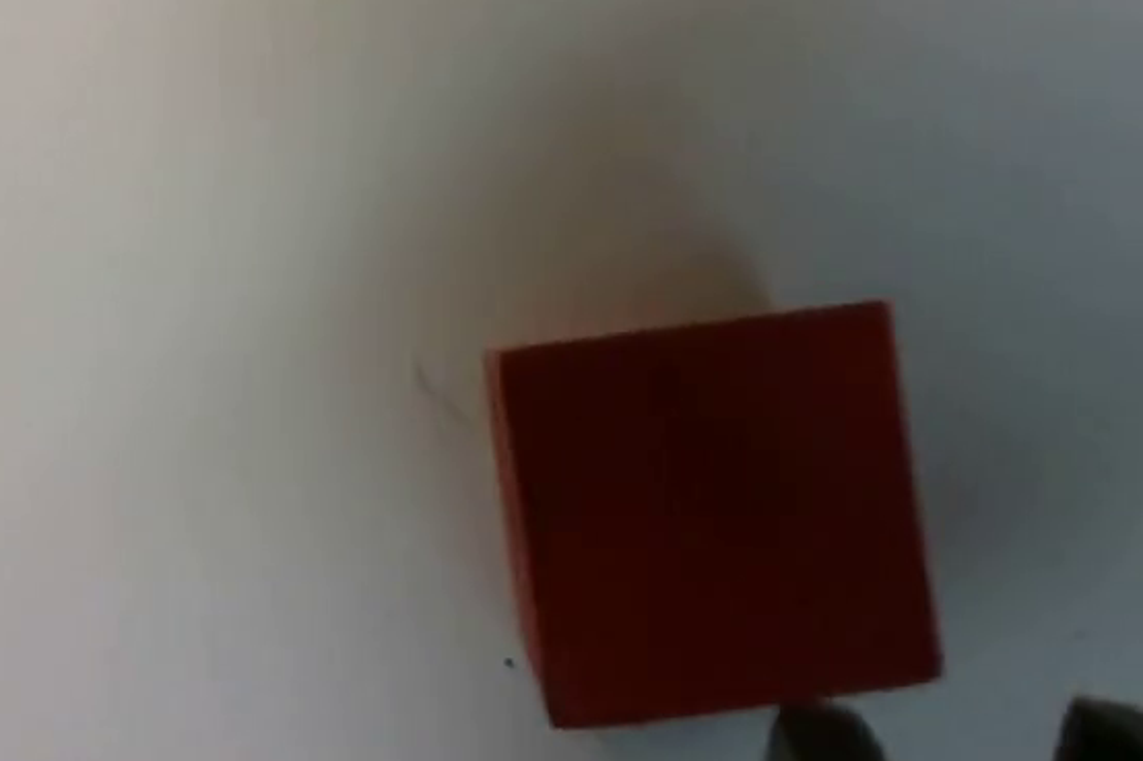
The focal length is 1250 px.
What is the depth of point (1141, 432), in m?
0.20
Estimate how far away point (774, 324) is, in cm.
14.6
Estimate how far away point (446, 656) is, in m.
0.19
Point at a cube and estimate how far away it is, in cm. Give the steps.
Position in the image: (714, 510)
Edge pixels: (686, 326), (740, 708)
Size in pixels = √((740 - 686)² + (708 - 326)²) = 386 px
Actual size ≈ 4.5 cm
Distance = focal length × actual size / size in pixels = 1250 × 4.5 / 386 = 14.6 cm
